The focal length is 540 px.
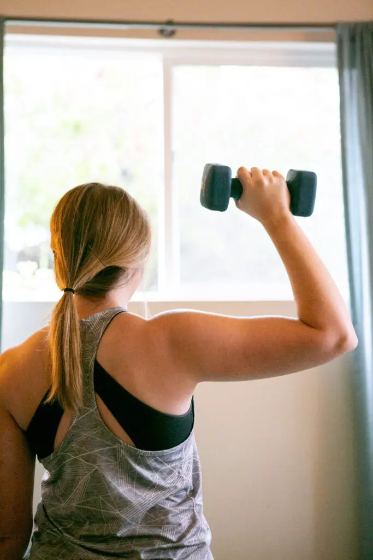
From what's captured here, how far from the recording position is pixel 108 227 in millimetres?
915

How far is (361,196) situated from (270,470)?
1.18 metres

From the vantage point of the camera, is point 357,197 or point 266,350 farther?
point 357,197

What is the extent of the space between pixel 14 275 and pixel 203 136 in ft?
3.40

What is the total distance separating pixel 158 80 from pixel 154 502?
6.55 feet

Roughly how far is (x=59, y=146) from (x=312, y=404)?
1.55m

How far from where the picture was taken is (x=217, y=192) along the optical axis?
1.02m

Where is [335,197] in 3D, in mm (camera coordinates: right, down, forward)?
(678, -374, 2451)

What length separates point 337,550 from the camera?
2.22 meters

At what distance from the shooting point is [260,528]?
7.18 feet

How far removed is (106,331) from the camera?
2.99ft

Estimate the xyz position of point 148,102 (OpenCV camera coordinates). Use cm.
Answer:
(-17, -80, 242)

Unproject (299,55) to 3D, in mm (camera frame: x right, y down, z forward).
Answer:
(505, -1006, 2420)

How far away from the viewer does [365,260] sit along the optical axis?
2.16 m

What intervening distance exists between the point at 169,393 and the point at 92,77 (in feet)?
6.29

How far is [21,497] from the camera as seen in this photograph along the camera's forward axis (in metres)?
1.03

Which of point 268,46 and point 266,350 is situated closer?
point 266,350

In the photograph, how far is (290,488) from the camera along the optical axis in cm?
222

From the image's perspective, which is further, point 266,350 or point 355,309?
point 355,309

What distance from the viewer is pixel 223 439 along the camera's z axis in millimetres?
2211

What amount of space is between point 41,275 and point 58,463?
1545 mm
